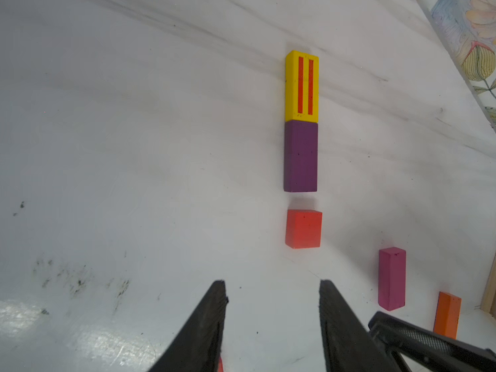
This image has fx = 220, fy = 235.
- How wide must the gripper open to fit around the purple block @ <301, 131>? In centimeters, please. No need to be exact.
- 3 cm
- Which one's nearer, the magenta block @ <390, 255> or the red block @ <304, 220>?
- the red block
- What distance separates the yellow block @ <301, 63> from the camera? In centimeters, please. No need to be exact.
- 20 cm
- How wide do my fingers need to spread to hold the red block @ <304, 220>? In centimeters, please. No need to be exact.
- 3 cm
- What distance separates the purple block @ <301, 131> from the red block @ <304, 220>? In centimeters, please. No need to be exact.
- 7 cm
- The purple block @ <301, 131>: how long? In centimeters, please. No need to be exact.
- 6 cm
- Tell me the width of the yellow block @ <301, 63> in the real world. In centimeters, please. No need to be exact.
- 3 cm
